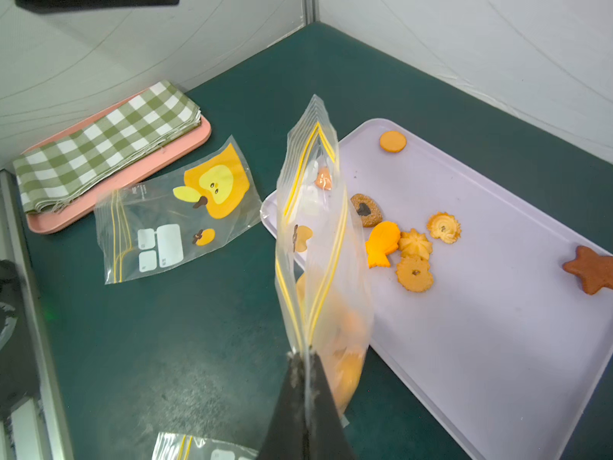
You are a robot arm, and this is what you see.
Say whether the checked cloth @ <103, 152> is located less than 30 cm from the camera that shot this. No
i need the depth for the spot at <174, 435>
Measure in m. 0.253 m
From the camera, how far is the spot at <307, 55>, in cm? 59.2 cm
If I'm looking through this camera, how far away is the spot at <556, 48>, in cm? 37.6 cm
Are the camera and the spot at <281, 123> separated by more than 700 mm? No
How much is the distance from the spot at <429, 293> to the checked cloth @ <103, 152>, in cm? 55.9 cm
